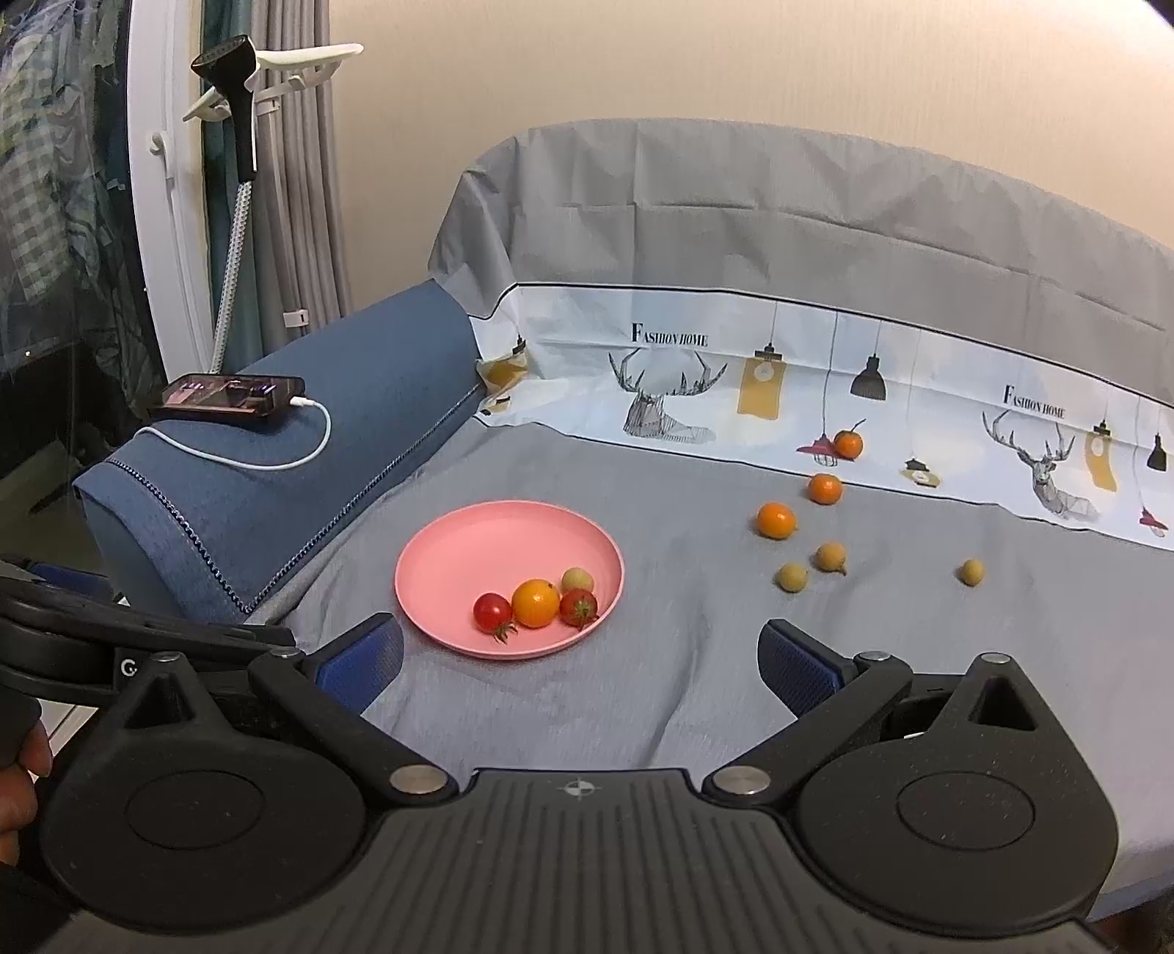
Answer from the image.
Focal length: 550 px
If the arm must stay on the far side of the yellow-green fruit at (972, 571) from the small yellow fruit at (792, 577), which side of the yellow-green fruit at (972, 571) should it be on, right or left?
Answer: right
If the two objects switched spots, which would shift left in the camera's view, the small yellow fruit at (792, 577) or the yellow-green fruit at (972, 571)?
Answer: the yellow-green fruit
